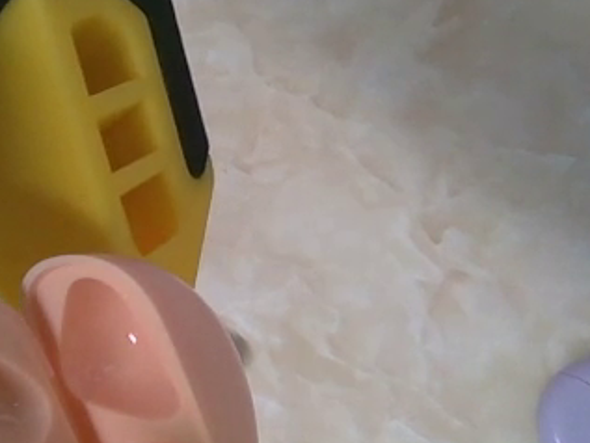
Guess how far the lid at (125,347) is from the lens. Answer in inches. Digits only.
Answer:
3.3
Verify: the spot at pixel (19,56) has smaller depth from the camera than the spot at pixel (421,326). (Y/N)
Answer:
Y
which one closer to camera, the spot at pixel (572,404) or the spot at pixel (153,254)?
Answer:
spot at pixel (153,254)
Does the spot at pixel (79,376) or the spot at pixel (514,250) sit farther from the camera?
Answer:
spot at pixel (514,250)
